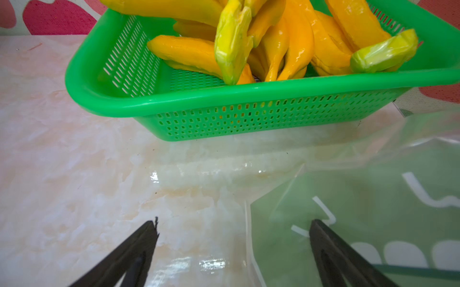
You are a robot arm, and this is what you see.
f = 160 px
forward fingertip travel left to the green basket at (248, 95): 5.6 cm
the green basket at (248, 95) in-plane end effector correction: right by 1.3 cm / up by 6.3 cm
